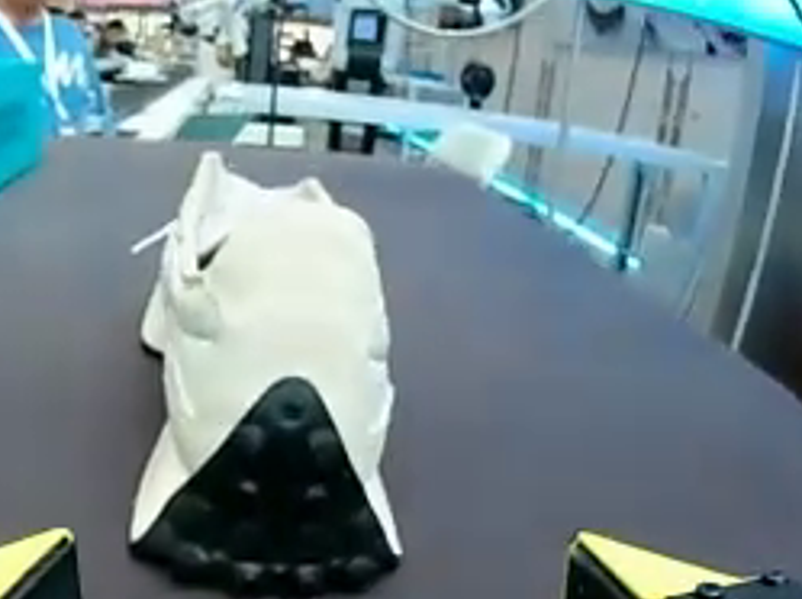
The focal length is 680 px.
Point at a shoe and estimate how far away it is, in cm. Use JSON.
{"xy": [262, 352], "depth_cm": 18.5}
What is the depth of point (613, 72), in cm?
407.5
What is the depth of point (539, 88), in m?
4.840
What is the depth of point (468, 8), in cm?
291.2
